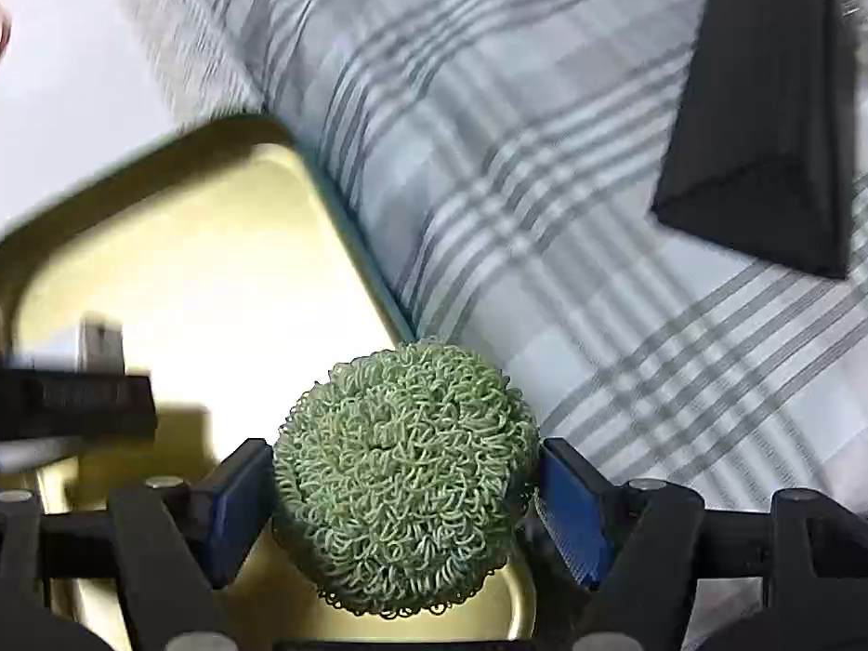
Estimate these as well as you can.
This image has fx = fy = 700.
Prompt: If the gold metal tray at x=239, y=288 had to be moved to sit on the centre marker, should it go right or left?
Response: right

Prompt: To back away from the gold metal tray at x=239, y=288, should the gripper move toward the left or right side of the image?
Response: right

